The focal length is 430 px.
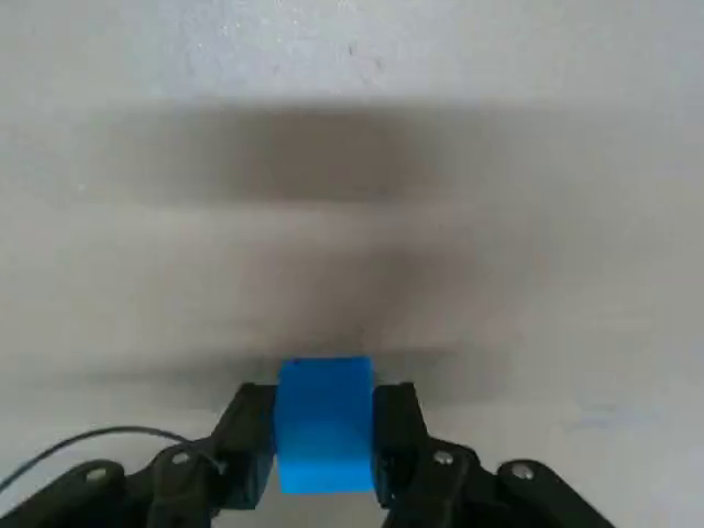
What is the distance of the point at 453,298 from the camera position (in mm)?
164

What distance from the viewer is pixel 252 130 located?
138mm

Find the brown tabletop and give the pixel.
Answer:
[352, 220]

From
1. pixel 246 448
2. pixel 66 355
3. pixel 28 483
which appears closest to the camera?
pixel 246 448

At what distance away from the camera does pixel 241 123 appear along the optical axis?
13.7cm

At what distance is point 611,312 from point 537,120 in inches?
3.31

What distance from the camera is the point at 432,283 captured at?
16.1 centimetres

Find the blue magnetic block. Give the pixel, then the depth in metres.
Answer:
[323, 424], 0.134 metres

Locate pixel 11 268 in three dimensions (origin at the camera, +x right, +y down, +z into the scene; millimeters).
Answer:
(-125, 0, 153)

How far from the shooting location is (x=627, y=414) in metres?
0.190

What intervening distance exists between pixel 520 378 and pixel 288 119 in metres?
0.139

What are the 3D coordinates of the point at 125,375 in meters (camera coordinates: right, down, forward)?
(-0.093, 0.044, 0.172)

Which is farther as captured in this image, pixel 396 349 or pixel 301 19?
pixel 396 349

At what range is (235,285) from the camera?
159 mm

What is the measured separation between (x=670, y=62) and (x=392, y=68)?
0.292 ft

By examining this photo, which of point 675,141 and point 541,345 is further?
point 541,345

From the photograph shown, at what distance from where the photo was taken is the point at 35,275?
0.505ft

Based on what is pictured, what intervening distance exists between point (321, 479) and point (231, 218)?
0.302 ft

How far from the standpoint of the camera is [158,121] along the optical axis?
136mm
